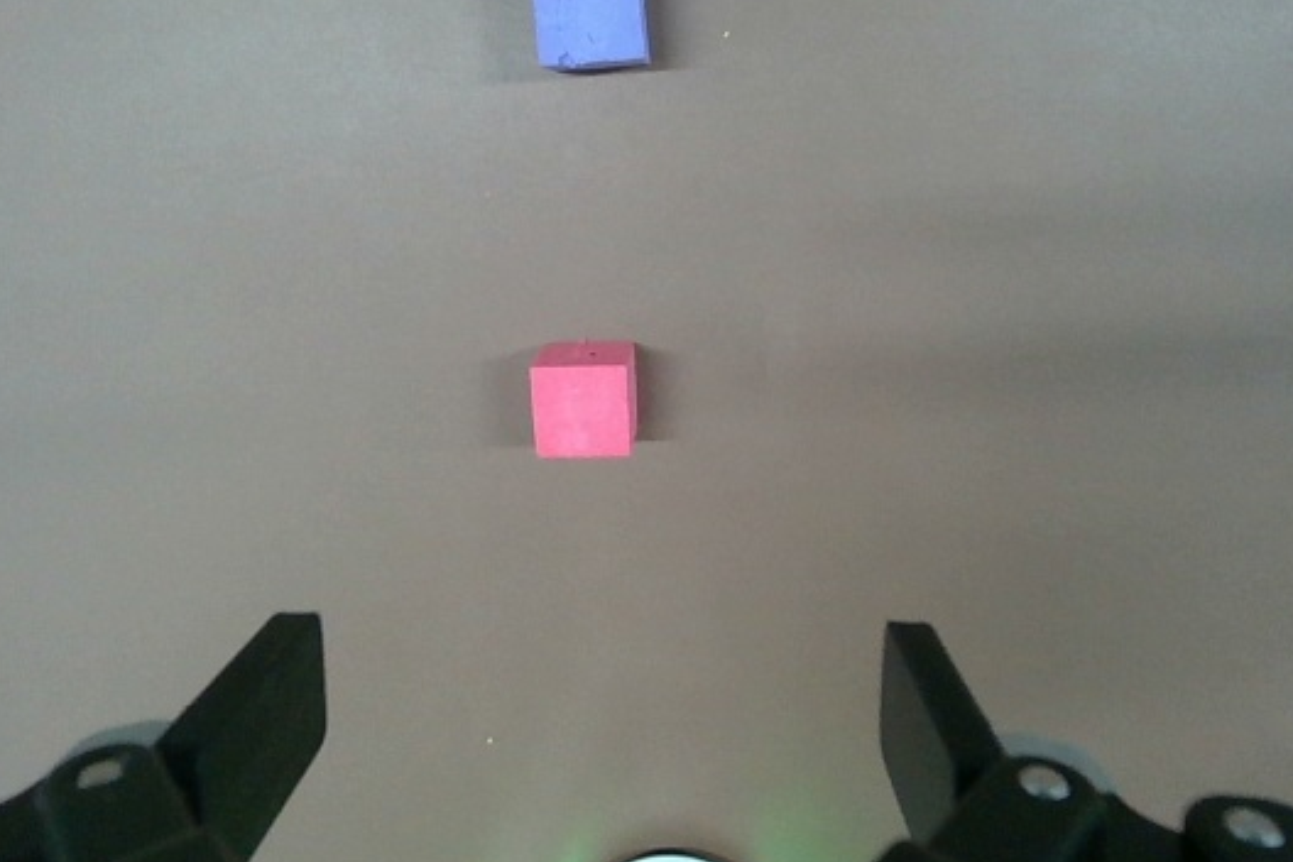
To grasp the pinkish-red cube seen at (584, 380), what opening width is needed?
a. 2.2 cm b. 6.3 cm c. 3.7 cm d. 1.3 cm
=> b
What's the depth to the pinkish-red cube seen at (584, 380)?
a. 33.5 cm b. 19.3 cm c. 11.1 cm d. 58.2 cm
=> d
